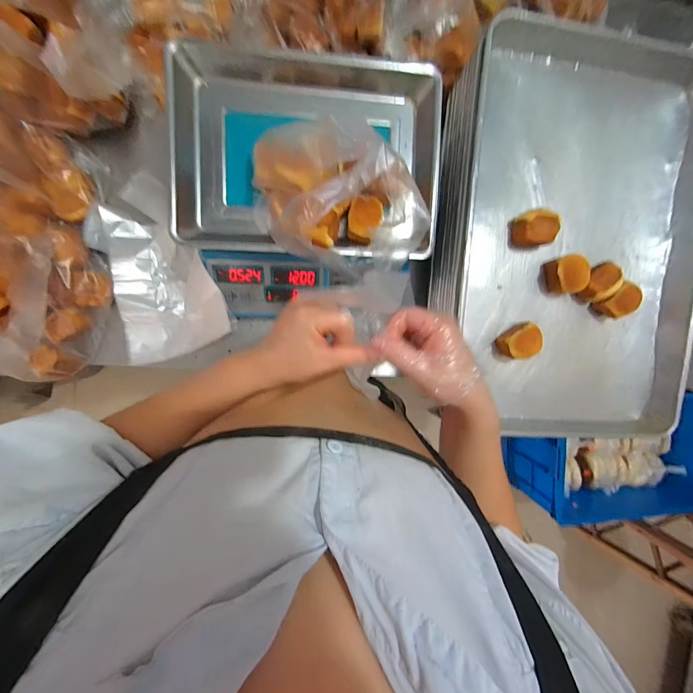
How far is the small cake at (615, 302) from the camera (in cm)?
52.6
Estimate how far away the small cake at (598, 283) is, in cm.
51.9
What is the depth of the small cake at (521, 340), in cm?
50.8
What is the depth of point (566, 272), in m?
0.49
